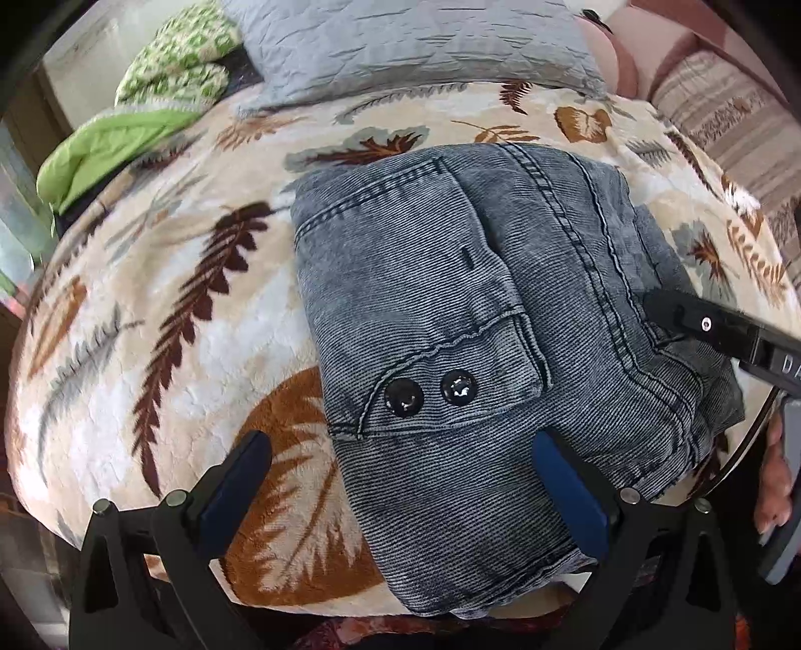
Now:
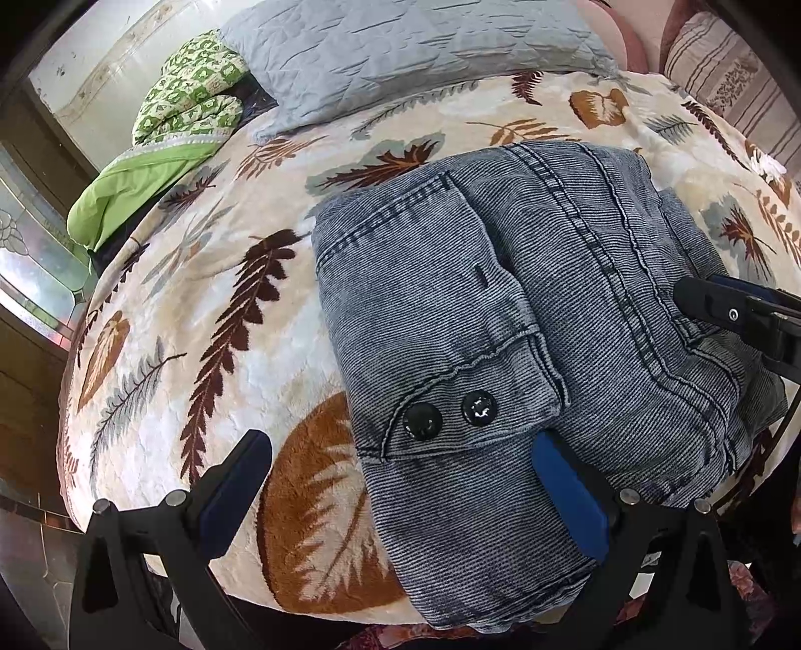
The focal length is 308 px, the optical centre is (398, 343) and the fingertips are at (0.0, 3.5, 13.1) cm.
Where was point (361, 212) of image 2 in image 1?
[349, 186]
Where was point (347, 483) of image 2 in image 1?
[312, 464]
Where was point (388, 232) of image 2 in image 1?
[376, 207]
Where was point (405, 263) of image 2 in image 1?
[390, 239]
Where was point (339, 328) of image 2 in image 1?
[318, 298]
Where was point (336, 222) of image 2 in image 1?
[321, 194]
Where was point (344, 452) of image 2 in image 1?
[310, 431]
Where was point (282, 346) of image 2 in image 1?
[247, 318]
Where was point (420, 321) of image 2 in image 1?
[403, 297]
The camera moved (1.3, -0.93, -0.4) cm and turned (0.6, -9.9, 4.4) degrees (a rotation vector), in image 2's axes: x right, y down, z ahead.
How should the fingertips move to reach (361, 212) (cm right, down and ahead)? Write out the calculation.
Match in image 1: (349, 186)
Lens distortion: too large to triangulate
Estimated depth: about 15.2 cm
Right of the camera: about -2.0 cm
Down from the camera: about -7.0 cm
From the fingertips = (right, down, depth) - fingertips = (-2.0, -7.0, 15.2) - (0.0, 3.5, 13.1) = (-2.0, -10.5, 2.1) cm
Between the fingers? no
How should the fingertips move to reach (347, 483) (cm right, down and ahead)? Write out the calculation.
Match in image 1: (312, 464)
Lens distortion: small
With the camera's turn undone = (312, 464) rotated by (-0.6, 9.9, -4.4) degrees = (376, 468)
Shift in x = 376 - 347 = 29 px
Pixels from centre = 376 - 398 = -22 px
Depth = (focal length * move right - pixels from centre * move ahead) / shift = (308 * 1.3 - (-22) * (-0.4)) / 29 = (400.4 - 8.8) / 29 = 391.6 / 29 = 13.5 cm
Right of the camera: about -2.4 cm
Down from the camera: about 6.7 cm
From the fingertips = (right, down, depth) - fingertips = (-2.4, 6.7, 13.5) - (0.0, 3.5, 13.1) = (-2.4, 3.2, 0.4) cm
Between the fingers? no
